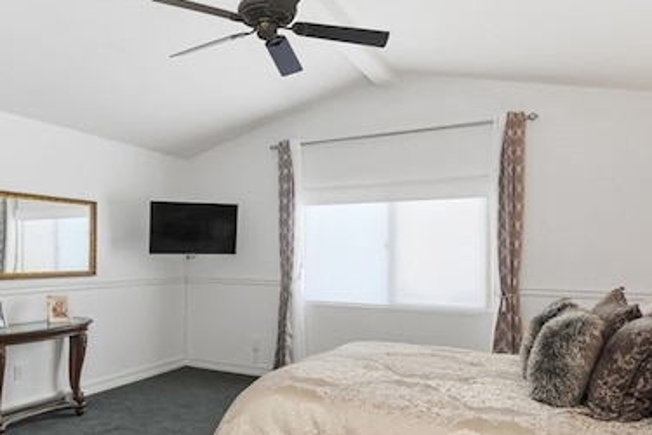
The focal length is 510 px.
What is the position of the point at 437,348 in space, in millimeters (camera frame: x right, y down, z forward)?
(643, 788, 3183)

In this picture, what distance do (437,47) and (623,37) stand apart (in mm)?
1153

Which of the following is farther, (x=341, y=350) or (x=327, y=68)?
(x=327, y=68)

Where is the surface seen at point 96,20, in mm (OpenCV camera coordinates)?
(-1393, -1196, 2950)

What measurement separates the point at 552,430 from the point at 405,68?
345 cm

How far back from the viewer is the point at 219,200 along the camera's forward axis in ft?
18.3

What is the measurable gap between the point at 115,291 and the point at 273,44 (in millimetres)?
3139

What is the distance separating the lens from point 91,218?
447 centimetres

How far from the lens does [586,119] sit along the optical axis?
173 inches

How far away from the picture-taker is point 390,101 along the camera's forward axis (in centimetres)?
497

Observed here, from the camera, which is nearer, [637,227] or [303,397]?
[303,397]

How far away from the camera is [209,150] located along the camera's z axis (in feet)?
18.5

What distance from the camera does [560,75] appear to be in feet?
13.7

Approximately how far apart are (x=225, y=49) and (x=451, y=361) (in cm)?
259

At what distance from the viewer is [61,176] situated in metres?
4.18

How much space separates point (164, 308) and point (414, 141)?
3.09m

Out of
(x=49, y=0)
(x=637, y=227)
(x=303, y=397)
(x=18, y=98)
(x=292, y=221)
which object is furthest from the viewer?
(x=292, y=221)

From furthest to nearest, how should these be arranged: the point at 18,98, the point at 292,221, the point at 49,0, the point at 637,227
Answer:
the point at 292,221 > the point at 637,227 > the point at 18,98 > the point at 49,0

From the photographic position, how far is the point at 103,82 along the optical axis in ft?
12.1

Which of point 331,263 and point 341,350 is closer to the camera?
point 341,350

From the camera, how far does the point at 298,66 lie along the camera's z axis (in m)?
2.97

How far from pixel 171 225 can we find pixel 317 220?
1.48m

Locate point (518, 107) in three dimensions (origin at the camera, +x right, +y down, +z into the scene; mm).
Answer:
(1561, -912, 4563)
